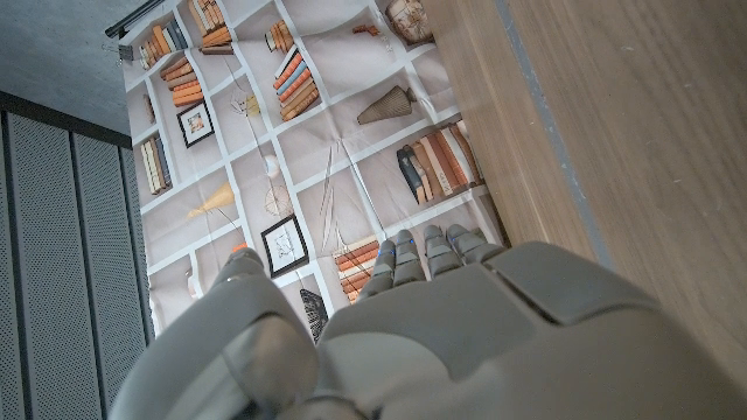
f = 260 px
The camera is 16.3 centimeters above the table.
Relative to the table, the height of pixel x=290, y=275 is 44.4 centimeters.
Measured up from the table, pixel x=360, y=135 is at 21.3 centimeters.
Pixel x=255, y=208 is 50.2 centimeters above the table.
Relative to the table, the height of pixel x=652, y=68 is 0.0 centimeters.
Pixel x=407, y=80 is 8.0 centimeters above the table.
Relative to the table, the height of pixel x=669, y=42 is 0.0 centimeters.
